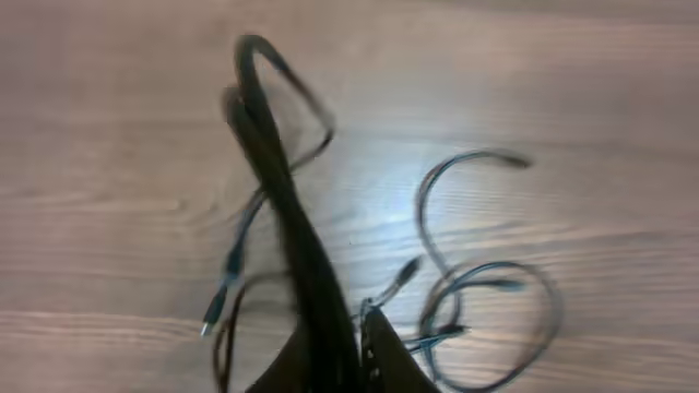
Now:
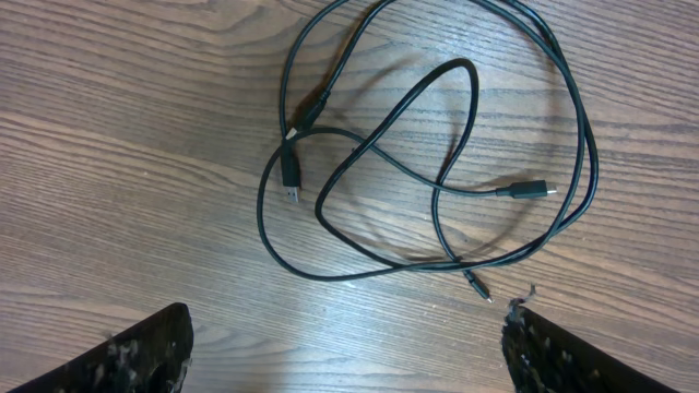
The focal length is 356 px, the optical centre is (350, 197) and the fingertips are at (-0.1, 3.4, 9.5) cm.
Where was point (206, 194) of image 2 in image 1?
[181, 347]
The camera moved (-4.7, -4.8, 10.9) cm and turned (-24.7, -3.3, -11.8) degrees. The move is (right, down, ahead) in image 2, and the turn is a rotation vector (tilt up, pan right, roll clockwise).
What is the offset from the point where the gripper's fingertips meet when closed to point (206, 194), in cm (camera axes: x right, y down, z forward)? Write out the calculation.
In image 1: (181, 347)
Lens distortion: small
With the camera's turn undone = (181, 347) rotated by (24.7, 3.3, 11.8) degrees = (205, 153)
Parallax in y = 153 - 194 = -41 px
Pixels from centre = 153 - 197 = -44 px
Depth = (focal length × move down - pixels from centre × move ahead) / parallax = (356 × (-4.8) - (-44) × 10.9) / (-41) = (-1708.8 - (-479.6)) / (-41) = -1229.2 / (-41) = 30.0 cm
Right of the camera = (x - centre x) × depth / focal length = (206 - 350) × 30.0 / 356 = -12.1 cm
Down from the camera = (y - centre y) × depth / focal length = (194 - 197) × 30.0 / 356 = -0.3 cm
Offset = (right, down, depth) - fingertips = (-12.1, -0.3, 30.0) - (-0.1, 3.4, 9.5) = (-12.0, -3.7, 20.5) cm
If I closed now, would that point be between the fingertips? no
